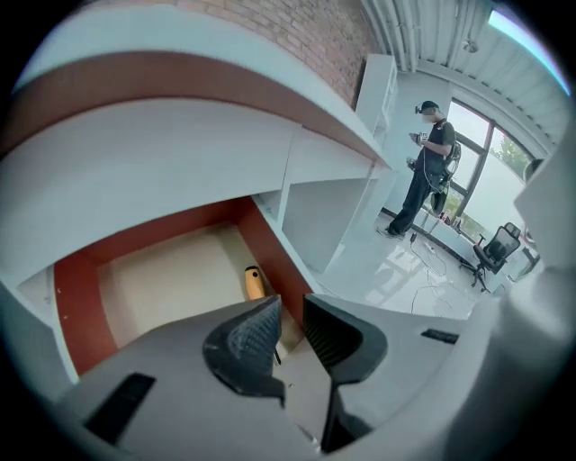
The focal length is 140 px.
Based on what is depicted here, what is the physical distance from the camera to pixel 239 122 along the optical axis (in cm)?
9.0

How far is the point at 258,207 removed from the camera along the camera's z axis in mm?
201

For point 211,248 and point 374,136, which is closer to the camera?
point 211,248

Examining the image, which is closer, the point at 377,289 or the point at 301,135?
the point at 301,135

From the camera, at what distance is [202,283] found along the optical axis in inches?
7.91

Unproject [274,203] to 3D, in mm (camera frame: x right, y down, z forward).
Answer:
(-20, -37, 195)

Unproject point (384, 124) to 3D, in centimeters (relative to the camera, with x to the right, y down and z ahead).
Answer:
(122.8, -133.4, 127.1)

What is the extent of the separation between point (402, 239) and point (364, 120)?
5.249ft

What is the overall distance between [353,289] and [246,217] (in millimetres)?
951

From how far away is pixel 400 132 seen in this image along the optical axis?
1.629m

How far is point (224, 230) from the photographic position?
0.851 feet

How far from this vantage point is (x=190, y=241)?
0.217 metres

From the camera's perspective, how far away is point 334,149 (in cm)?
23.2

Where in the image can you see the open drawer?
(85, 315)

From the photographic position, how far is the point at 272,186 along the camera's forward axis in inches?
6.43

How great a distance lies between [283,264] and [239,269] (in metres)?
0.095

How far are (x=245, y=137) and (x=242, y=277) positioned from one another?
0.220 metres

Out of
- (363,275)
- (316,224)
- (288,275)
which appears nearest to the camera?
(288,275)
